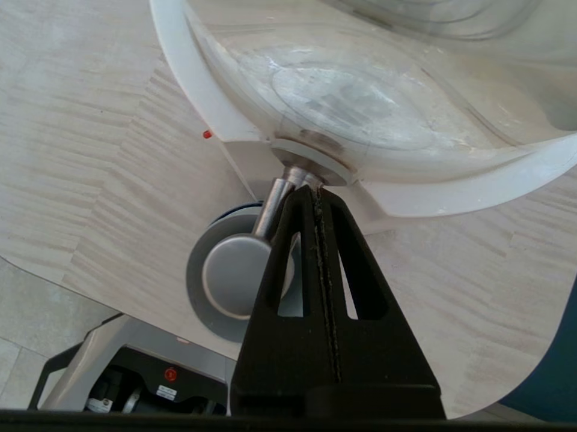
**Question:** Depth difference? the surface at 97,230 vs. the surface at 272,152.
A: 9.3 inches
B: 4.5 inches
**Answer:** A

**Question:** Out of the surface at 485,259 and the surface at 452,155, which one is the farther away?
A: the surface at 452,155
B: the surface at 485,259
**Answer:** B

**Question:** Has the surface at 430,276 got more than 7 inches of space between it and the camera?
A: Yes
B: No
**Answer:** A

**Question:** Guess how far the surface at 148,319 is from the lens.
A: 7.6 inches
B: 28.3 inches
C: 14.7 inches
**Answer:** C

